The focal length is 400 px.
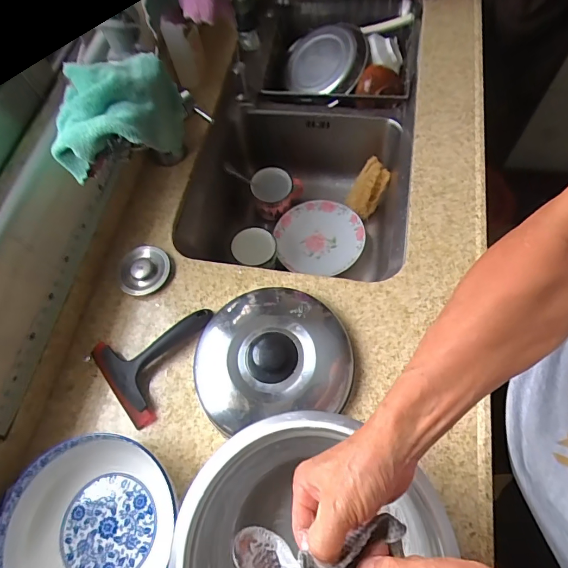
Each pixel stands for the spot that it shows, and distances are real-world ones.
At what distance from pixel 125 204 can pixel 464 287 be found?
0.59 metres

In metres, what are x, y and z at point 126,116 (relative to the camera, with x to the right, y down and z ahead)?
(-0.181, -0.192, 0.460)

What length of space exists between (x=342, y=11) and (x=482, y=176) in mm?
607

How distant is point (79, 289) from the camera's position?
1.994 ft

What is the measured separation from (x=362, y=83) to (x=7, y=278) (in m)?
0.77

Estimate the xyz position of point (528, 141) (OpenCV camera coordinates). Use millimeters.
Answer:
(790, -462, 1300)

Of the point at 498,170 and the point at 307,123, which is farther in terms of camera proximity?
the point at 498,170

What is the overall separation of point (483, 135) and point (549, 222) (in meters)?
0.46

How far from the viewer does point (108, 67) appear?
0.48 metres

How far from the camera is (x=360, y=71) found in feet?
2.75

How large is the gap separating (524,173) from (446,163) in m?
0.95

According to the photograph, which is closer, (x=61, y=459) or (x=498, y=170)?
(x=61, y=459)

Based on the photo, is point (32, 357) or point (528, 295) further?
point (32, 357)

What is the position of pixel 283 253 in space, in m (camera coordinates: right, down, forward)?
(-0.001, -0.065, 0.856)

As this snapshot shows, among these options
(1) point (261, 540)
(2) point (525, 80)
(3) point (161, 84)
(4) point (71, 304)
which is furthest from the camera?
(2) point (525, 80)

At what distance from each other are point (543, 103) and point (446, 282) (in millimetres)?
967

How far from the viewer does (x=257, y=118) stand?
2.743ft

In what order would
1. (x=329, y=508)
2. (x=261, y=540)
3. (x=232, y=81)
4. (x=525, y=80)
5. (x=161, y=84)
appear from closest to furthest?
1. (x=329, y=508)
2. (x=261, y=540)
3. (x=161, y=84)
4. (x=232, y=81)
5. (x=525, y=80)

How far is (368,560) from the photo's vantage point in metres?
0.30

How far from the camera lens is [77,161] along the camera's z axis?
18.50 inches

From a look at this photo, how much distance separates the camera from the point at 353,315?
575 millimetres

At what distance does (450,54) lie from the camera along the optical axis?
0.79 metres

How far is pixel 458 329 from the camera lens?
324mm
